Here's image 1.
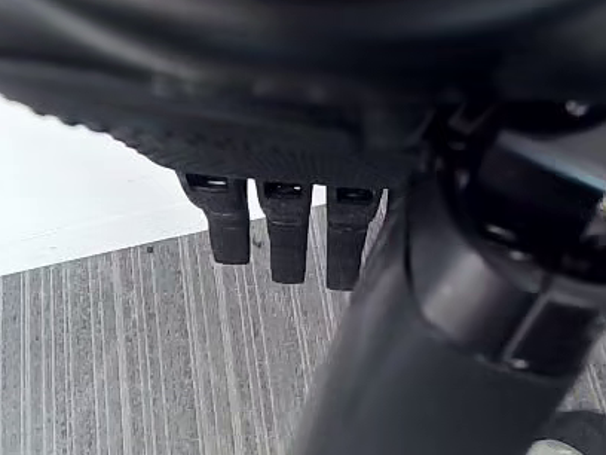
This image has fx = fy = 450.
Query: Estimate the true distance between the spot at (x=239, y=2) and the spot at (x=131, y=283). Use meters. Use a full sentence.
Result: Measured point to point, the spot at (x=239, y=2) and the spot at (x=131, y=283) are 0.810 meters apart.
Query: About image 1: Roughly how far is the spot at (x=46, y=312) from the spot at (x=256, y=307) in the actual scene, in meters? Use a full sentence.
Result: The Euclidean distance from the spot at (x=46, y=312) to the spot at (x=256, y=307) measures 0.372 meters.
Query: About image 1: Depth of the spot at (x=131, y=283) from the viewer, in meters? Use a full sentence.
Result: In camera coordinates, the spot at (x=131, y=283) has a depth of 0.800 meters.
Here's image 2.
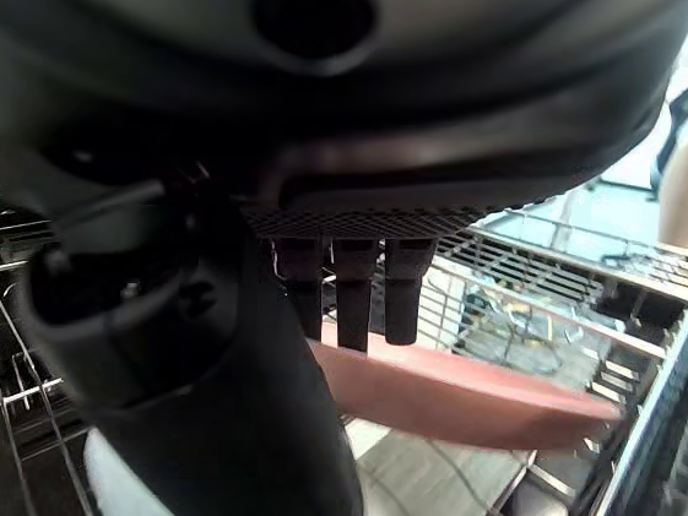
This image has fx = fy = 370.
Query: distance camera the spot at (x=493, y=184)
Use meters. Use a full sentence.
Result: The spot at (x=493, y=184) is at a depth of 0.060 meters.
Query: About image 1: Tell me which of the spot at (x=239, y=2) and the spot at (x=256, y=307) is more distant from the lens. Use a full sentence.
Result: Comparing the spot at (x=239, y=2) with the spot at (x=256, y=307), the object at greater depth is the spot at (x=256, y=307).
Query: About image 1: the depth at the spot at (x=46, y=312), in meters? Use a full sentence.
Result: The photo places the spot at (x=46, y=312) at a depth of 0.823 meters.
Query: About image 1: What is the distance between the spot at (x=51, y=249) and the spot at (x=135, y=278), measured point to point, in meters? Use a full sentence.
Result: Going straight from the spot at (x=51, y=249) to the spot at (x=135, y=278) covers 0.147 meters.
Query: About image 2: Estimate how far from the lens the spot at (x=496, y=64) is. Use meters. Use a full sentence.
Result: The estimated depth of the spot at (x=496, y=64) from the camera is 0.045 meters.
